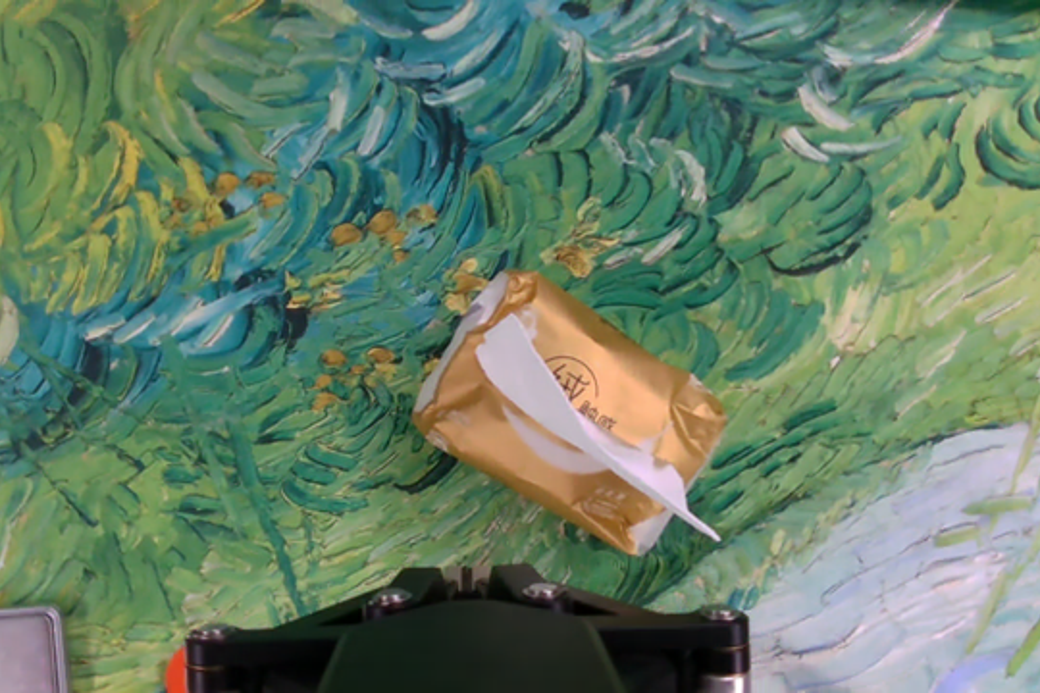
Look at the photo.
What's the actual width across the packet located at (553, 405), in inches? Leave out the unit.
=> 3.5
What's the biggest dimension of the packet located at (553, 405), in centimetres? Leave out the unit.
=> 13.2
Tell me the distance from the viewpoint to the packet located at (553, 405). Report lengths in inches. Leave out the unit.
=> 13.9
